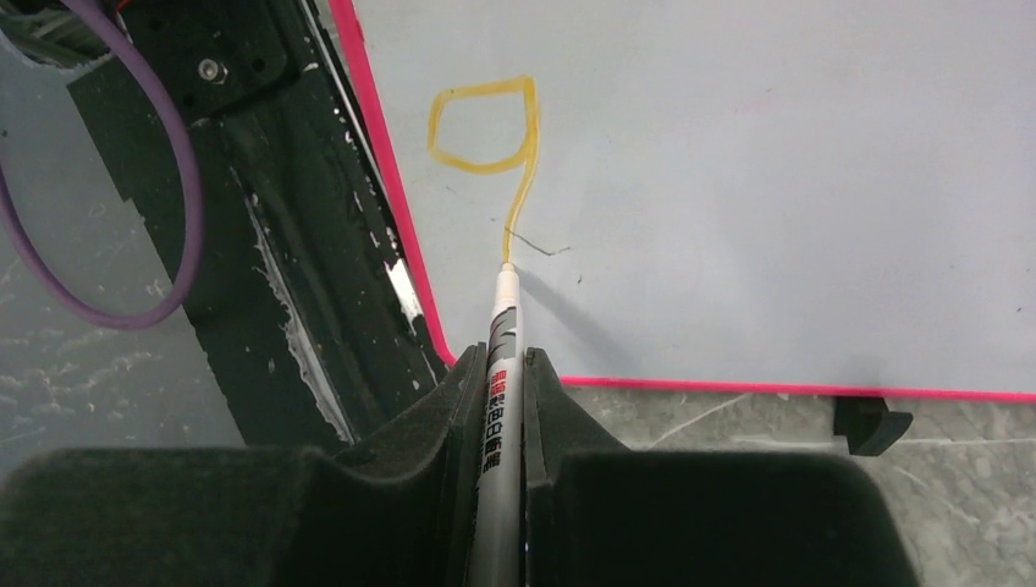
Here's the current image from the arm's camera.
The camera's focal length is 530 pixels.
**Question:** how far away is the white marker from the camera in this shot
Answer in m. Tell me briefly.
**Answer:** About 0.082m from the camera.

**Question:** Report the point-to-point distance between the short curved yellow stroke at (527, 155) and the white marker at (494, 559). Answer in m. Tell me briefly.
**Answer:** I'd say 0.103m.

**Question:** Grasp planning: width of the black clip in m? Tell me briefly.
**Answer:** Looks like 0.033m.

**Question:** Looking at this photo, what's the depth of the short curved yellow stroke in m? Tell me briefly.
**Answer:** 0.148m from the camera.

